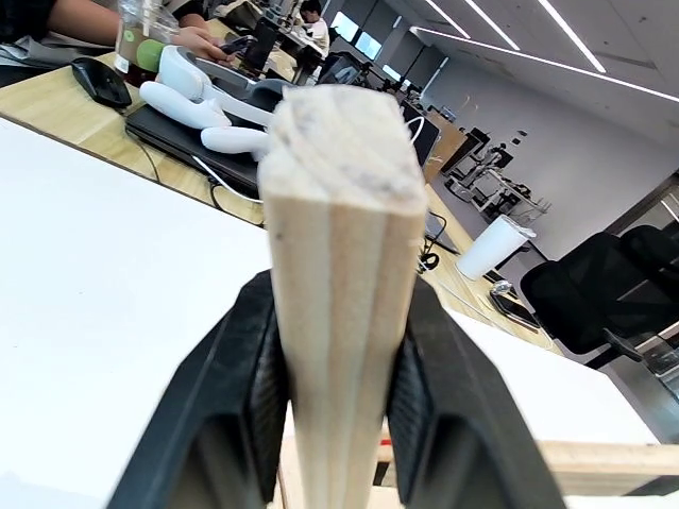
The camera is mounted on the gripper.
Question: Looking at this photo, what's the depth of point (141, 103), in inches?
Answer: 21.2

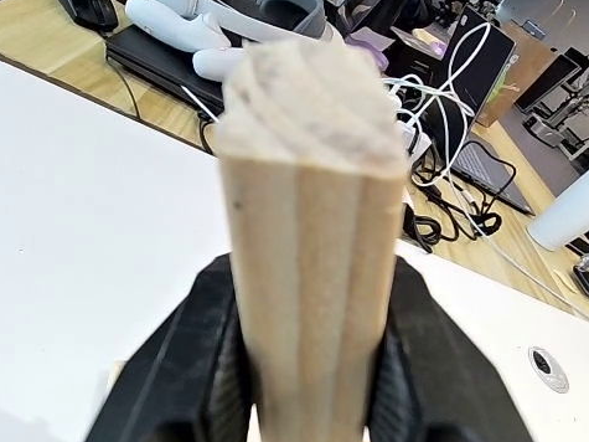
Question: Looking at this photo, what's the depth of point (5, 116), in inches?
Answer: 13.0

